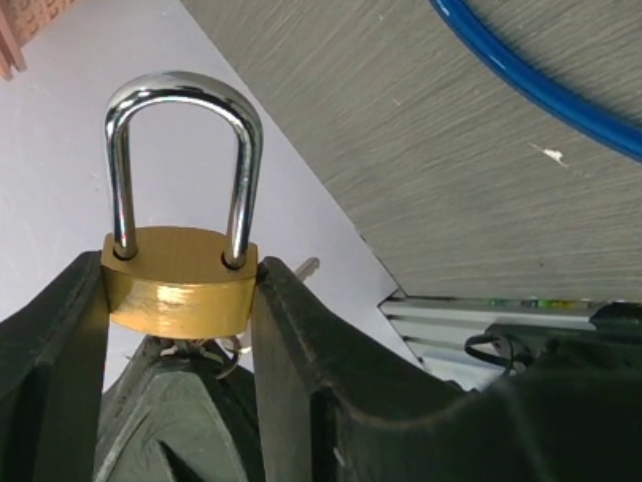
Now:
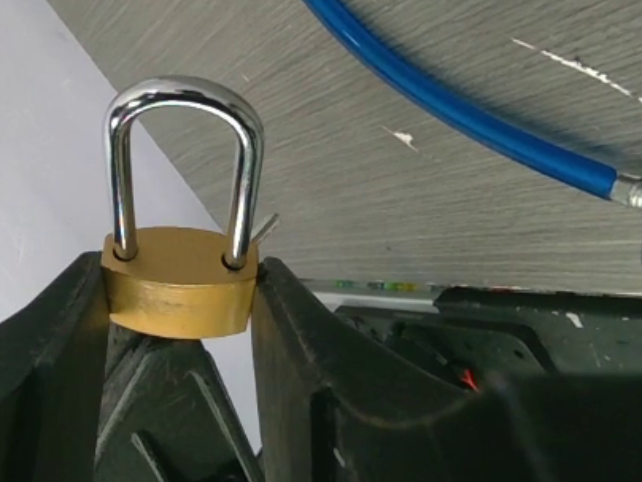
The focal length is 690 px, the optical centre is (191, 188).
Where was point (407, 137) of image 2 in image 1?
[557, 154]
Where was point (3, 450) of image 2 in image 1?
on the gripper
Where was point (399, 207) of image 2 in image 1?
[551, 223]
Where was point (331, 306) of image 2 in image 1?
[483, 324]
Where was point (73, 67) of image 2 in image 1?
hidden
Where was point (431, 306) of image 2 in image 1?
[587, 322]
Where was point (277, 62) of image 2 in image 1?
[427, 87]
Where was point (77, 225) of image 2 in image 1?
hidden
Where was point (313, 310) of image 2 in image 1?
on the gripper
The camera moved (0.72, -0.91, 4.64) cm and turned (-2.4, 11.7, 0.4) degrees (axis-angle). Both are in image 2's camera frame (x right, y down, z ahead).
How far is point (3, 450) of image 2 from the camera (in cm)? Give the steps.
Match in image 1: it moves with the camera, so can't triangulate
Estimated depth ≈ 6.6 cm
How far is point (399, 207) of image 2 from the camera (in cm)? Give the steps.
Match in image 1: (551, 223)
Lens distortion: small
With the camera's turn undone = (551, 223) rotated by (2.4, -11.7, -0.4) degrees = (387, 191)
Shift in y = 191 - 207 = -16 px
Pixels from centre = 191 - 188 = 3 px
Depth = (focal length * move down - pixels from centre * move ahead) / shift = (690 * (-0.91) - 3 * 4.64) / (-16) = (-627.9 - 13.92) / (-16) = -641.82 / (-16) = 40.1 cm
